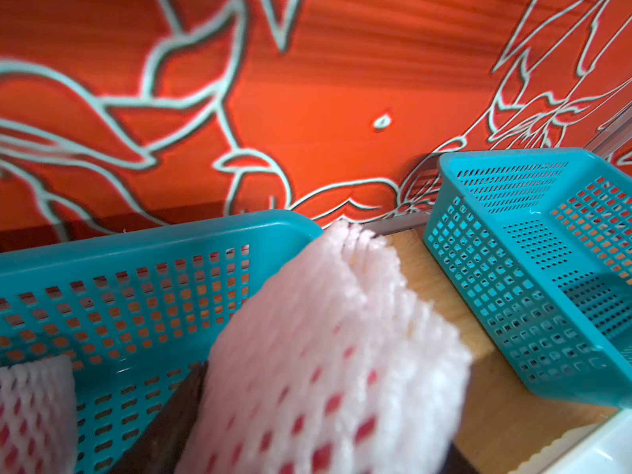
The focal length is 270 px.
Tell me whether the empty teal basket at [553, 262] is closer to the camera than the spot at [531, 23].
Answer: No.
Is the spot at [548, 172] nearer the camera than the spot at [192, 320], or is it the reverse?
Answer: The spot at [192, 320].
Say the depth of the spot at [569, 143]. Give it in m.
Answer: 0.530 m.
